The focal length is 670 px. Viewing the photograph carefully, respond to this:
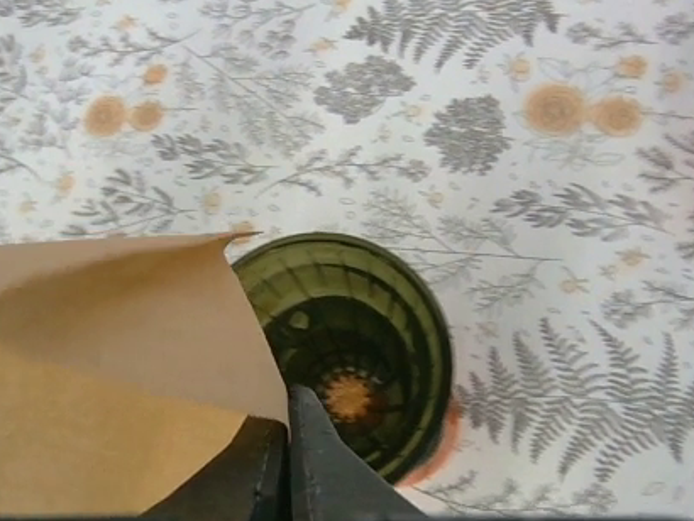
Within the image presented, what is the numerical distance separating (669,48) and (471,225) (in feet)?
0.59

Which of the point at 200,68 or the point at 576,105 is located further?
the point at 200,68

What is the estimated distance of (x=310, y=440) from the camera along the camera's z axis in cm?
10.6

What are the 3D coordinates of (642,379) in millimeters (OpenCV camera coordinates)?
(180, 73, 413)

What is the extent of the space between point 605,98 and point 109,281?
42.4cm

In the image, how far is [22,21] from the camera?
24.38 inches

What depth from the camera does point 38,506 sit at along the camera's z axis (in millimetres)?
152

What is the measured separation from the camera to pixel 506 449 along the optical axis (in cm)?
41.4

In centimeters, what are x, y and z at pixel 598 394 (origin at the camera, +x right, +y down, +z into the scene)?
(15.4, 8.3, 41.5)

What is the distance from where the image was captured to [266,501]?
8.2cm

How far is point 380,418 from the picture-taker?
29.6 cm

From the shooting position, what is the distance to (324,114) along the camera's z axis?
520 mm

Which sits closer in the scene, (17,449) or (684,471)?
(17,449)

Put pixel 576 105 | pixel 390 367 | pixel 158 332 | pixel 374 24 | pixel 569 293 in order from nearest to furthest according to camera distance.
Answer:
pixel 158 332 → pixel 390 367 → pixel 569 293 → pixel 576 105 → pixel 374 24

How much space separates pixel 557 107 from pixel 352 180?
15.0cm

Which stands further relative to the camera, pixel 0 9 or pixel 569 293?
pixel 0 9

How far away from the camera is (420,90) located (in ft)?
1.67

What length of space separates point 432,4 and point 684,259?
26.3 centimetres

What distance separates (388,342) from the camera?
0.921ft

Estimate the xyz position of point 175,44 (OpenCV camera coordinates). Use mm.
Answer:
(-147, -183, 571)

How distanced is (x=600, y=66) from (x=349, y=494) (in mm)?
469

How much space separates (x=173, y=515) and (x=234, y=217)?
17.32 inches

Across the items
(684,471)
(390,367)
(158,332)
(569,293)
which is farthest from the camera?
(569,293)
